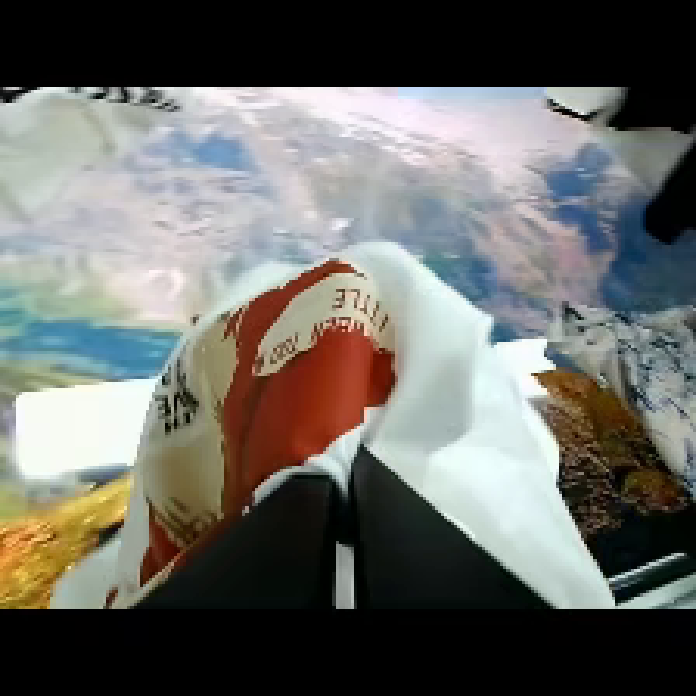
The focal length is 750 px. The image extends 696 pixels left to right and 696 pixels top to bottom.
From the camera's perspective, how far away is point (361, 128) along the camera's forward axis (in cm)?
81.5

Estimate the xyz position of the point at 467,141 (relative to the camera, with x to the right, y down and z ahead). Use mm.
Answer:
(168, -257, 876)

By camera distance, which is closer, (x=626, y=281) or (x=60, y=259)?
(x=60, y=259)

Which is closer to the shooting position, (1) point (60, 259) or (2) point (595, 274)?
(1) point (60, 259)

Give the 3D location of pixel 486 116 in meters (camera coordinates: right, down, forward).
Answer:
(0.198, -0.298, 0.912)

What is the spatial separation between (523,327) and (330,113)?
0.31 m

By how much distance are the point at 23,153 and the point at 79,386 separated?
0.22 m

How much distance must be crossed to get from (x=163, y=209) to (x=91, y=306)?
123mm

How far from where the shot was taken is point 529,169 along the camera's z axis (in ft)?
2.95

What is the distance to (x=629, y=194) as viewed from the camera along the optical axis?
955mm

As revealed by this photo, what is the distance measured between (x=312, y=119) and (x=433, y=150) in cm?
14.7

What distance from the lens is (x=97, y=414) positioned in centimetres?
55.5

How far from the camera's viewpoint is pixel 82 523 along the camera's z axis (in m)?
0.51

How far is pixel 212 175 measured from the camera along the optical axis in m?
0.70

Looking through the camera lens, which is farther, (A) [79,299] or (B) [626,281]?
(B) [626,281]

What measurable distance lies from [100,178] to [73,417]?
23.1cm

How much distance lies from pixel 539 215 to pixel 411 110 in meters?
0.19

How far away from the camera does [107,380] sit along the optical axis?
571 mm

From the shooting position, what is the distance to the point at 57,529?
50.8cm

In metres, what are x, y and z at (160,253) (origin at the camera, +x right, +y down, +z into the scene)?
(-0.141, -0.092, 0.642)

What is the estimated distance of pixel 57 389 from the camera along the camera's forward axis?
1.814 feet
